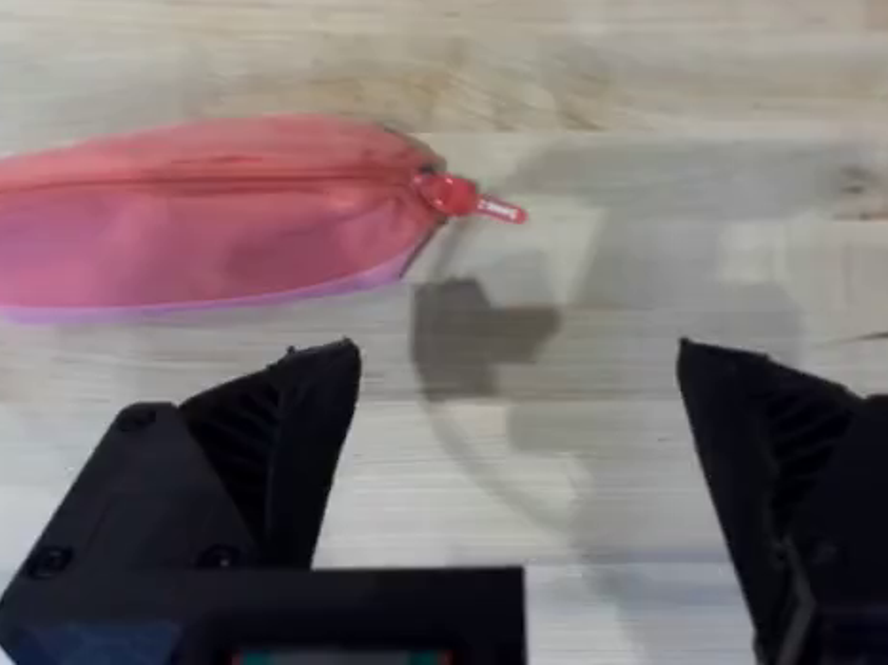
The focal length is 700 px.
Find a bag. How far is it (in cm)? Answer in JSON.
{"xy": [236, 209], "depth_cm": 28.1}
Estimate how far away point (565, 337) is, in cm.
35.9
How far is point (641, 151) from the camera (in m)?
0.348
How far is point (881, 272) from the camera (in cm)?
35.4
